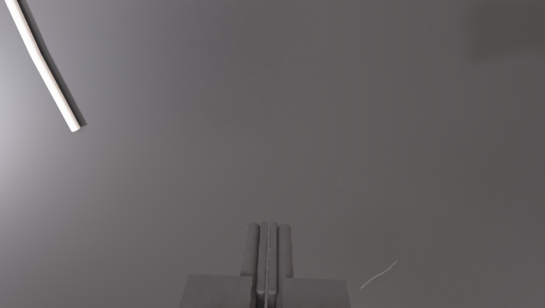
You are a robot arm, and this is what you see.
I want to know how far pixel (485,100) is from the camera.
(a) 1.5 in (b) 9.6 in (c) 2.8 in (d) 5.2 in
b
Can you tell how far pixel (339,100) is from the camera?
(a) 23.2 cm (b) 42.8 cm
a
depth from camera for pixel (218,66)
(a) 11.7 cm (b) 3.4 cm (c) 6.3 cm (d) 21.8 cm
d
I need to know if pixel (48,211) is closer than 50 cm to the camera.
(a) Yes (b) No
a
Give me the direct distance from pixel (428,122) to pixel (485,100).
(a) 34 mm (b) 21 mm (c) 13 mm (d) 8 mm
a
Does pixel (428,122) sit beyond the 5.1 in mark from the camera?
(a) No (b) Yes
b
